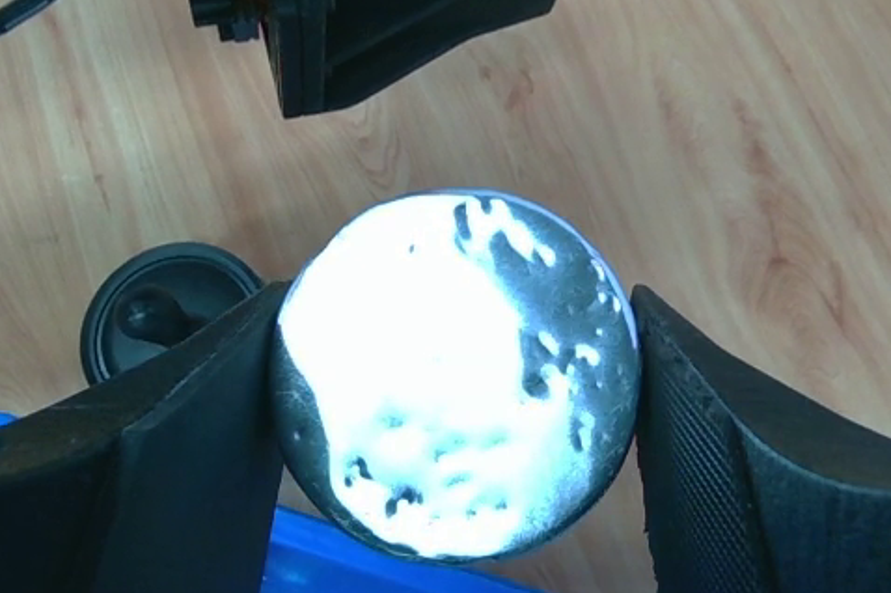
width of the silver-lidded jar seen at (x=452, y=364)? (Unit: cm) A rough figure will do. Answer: 6 cm
